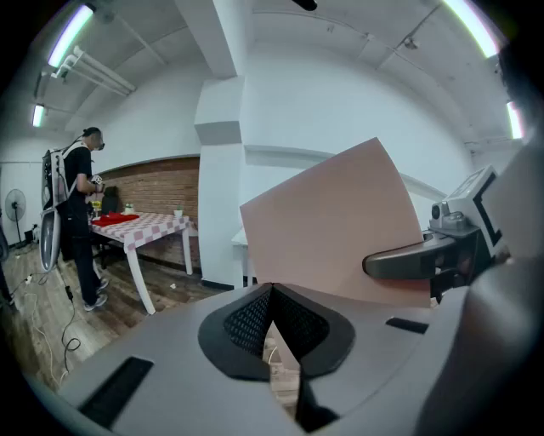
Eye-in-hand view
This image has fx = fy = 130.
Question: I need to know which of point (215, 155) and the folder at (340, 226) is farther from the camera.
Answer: point (215, 155)

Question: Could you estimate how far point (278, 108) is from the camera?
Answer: 100.9 cm

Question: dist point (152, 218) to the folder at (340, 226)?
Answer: 160.4 cm

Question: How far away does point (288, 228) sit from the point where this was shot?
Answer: 17.0 cm

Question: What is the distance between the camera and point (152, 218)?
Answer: 105.2 cm

